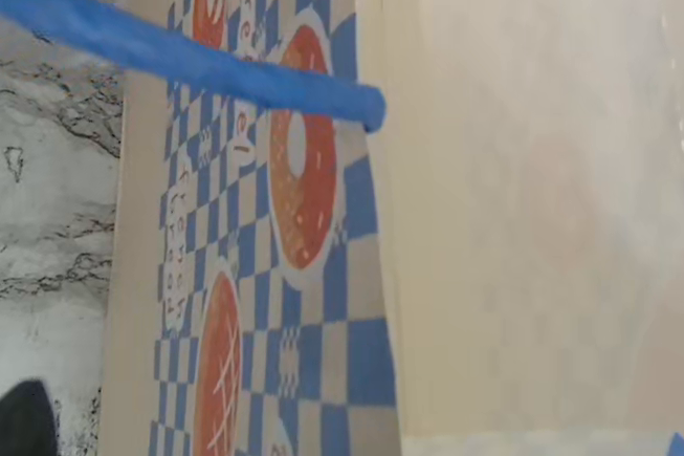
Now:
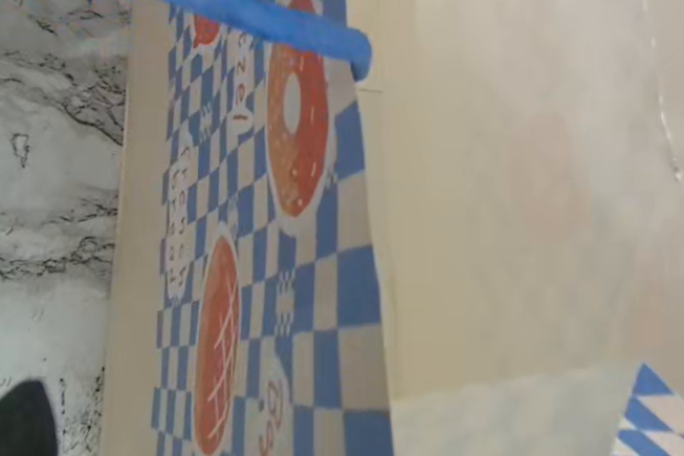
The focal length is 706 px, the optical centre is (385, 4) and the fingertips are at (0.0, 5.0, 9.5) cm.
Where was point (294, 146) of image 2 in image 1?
[299, 192]
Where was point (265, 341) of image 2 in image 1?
[268, 398]
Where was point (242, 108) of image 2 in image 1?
[243, 139]
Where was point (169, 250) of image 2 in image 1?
[167, 277]
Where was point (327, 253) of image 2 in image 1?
[335, 318]
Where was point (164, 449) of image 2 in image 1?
out of view
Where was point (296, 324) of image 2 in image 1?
[302, 390]
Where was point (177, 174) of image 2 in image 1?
[175, 198]
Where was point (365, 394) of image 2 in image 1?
out of view
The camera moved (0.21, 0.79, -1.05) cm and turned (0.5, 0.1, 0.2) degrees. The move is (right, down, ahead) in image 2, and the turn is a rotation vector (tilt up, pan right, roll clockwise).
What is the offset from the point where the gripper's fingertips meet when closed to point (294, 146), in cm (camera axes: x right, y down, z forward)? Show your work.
Same point in image 1: (299, 192)
Lens distortion: small
Without the rotation = (299, 192) rotated by (-0.5, -0.1, -0.2) degrees = (298, 199)
Disparity in y = 199 - 146 = 53 px
Pixels from centre = 199 - 4 = 195 px
Depth = (focal length * move down - pixels from centre * move ahead) / disparity = (706 * 0.79 - 195 * (-1.05)) / 53 = (557.74 - (-204.75)) / 53 = 762.49 / 53 = 14.4 cm
Right of the camera ≈ -1.9 cm
Down from the camera ≈ 2.7 cm
Offset = (right, down, depth) - fingertips = (-1.9, 2.7, 14.4) - (0.0, 5.0, 9.5) = (-1.9, -2.3, 4.9) cm
Is that point where the fingertips would close? no
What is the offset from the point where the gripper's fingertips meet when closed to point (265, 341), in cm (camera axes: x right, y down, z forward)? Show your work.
Same point in image 1: (268, 398)
Lens distortion: small
Without the rotation = (268, 398) rotated by (-0.5, -0.1, -0.2) degrees = (268, 407)
Disparity in y = 407 - 341 = 66 px
Pixels from centre = 407 - 4 = 403 px
Depth = (focal length * move down - pixels from centre * move ahead) / disparity = (706 * 0.79 - 403 * (-1.05)) / 66 = (557.74 - (-423.15)) / 66 = 980.89 / 66 = 14.9 cm
Right of the camera ≈ -2.5 cm
Down from the camera ≈ 6.7 cm
Offset = (right, down, depth) - fingertips = (-2.5, 6.7, 14.9) - (0.0, 5.0, 9.5) = (-2.5, 1.7, 5.4) cm
Is that point where the fingertips would close? no
